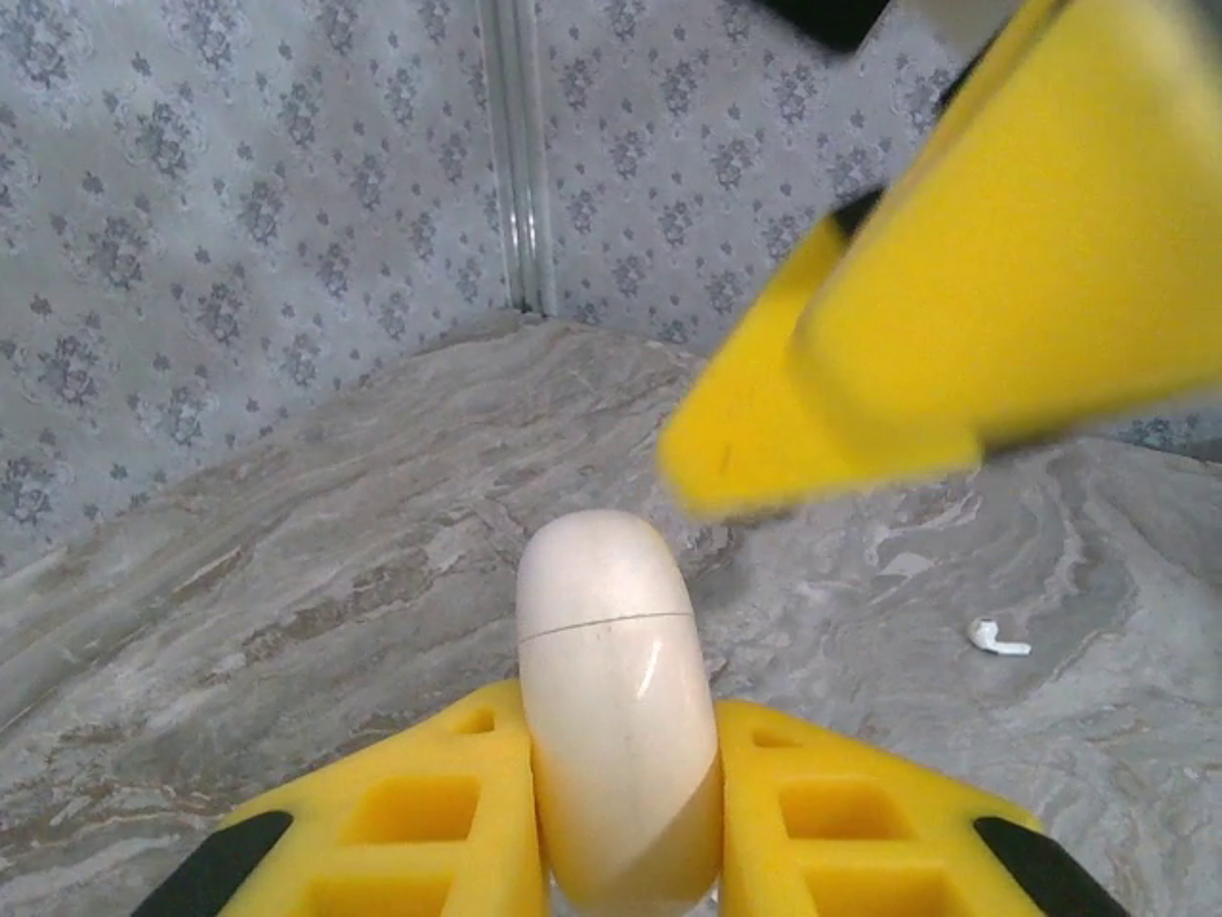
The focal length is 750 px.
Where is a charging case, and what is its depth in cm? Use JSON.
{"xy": [615, 707], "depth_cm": 7.2}
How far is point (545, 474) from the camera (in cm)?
56.5
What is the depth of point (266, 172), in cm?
59.6
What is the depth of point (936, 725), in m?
0.369
